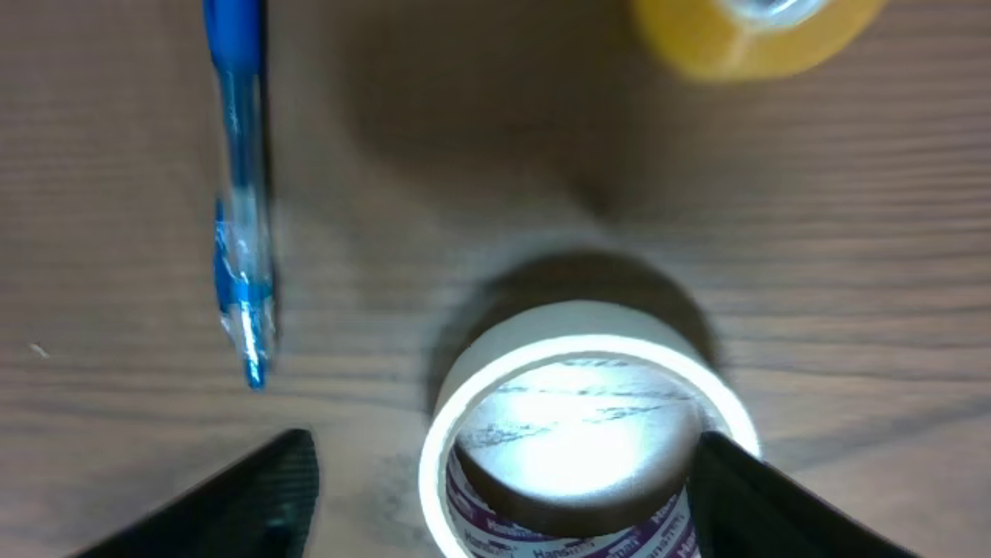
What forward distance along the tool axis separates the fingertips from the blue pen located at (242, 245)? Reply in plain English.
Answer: Ignoring sideways offset, the blue pen located at (242, 245) is ahead of the fingertips along the gripper's axis by 5 centimetres.
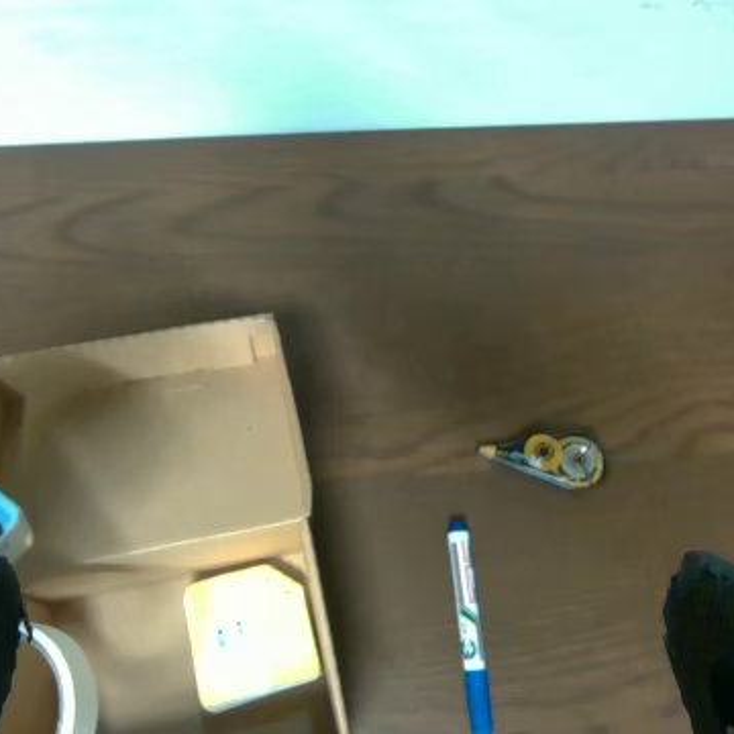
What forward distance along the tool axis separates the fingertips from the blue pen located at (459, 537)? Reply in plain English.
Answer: Ignoring sideways offset, the blue pen located at (459, 537) is ahead of the fingertips along the gripper's axis by 31 centimetres.
